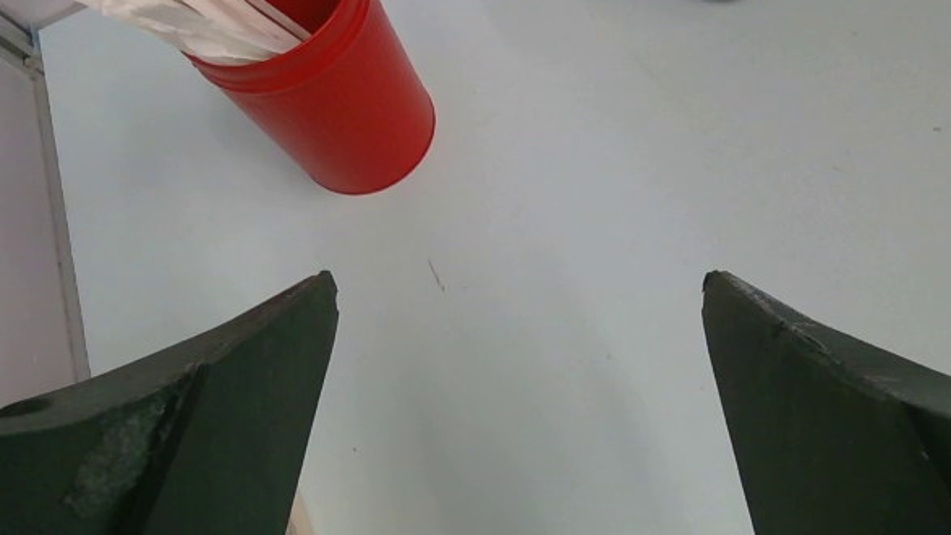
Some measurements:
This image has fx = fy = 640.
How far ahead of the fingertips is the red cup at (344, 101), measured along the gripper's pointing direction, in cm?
19.4 cm.

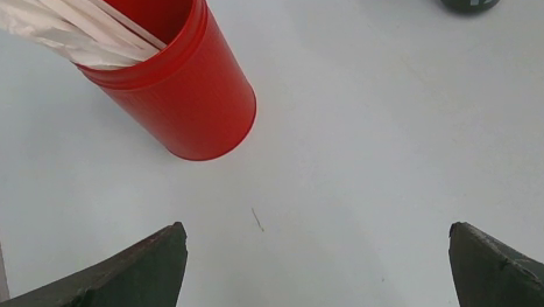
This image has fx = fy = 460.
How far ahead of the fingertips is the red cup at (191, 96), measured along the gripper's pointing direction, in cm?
19.6 cm.

